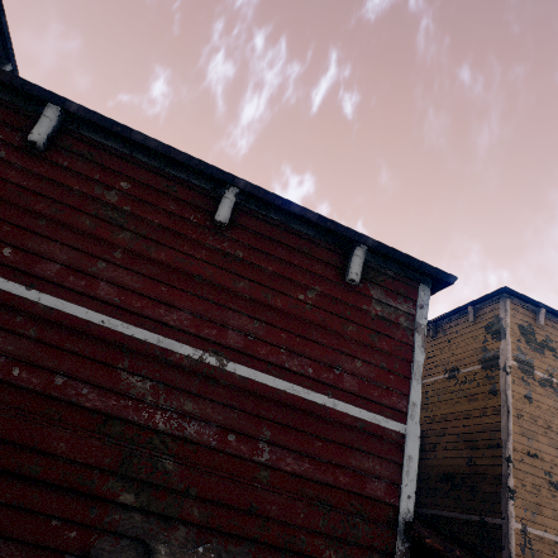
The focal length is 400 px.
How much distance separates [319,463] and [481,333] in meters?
10.0

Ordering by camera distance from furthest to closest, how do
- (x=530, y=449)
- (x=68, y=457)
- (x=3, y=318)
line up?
(x=530, y=449), (x=3, y=318), (x=68, y=457)

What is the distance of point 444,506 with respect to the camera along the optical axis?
35.8 ft

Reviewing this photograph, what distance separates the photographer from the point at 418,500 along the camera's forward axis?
11.9 meters

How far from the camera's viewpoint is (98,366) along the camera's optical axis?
3656mm

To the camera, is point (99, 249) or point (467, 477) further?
point (467, 477)

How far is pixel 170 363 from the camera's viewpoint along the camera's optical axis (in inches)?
154

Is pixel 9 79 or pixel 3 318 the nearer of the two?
pixel 3 318

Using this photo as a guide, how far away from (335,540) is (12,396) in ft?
10.8

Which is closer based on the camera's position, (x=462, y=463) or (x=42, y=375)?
(x=42, y=375)

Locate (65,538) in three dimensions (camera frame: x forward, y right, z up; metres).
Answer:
(3.03, -1.72, -2.08)

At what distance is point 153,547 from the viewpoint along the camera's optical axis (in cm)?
320

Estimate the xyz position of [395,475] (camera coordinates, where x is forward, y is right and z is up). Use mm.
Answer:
(4320, 1244, -2123)

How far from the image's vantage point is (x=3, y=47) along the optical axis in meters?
8.83

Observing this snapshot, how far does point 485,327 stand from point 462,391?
2038mm

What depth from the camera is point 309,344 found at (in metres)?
4.58

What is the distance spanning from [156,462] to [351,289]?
2994mm

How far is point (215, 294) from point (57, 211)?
1.84m

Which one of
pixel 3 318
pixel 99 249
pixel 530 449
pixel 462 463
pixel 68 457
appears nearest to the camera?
pixel 68 457

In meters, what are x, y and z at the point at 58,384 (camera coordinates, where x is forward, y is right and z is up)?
(3.47, -1.98, -0.95)

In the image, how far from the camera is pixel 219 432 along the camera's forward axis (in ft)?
12.5

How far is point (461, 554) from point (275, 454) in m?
2.16

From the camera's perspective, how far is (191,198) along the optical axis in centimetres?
480
